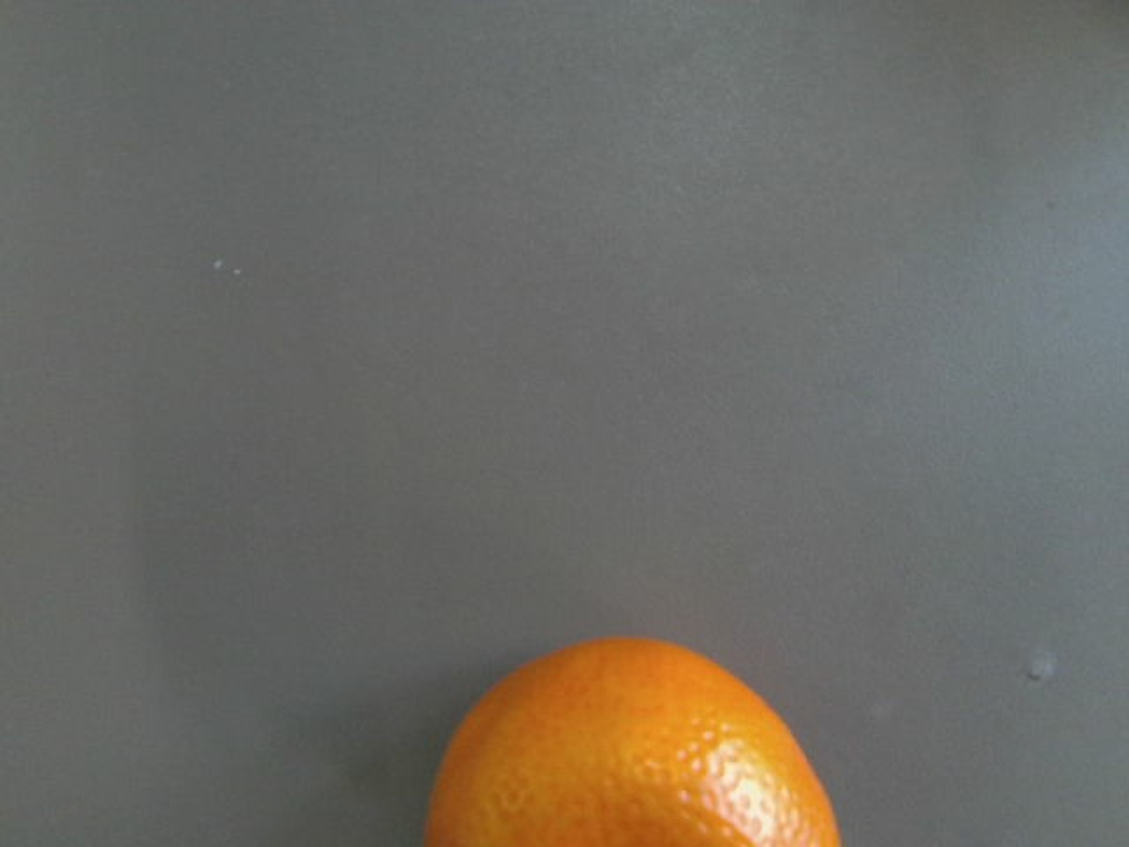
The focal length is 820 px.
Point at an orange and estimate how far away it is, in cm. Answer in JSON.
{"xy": [618, 742], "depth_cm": 13.4}
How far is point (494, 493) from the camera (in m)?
0.19
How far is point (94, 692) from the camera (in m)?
0.19
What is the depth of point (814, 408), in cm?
18.6
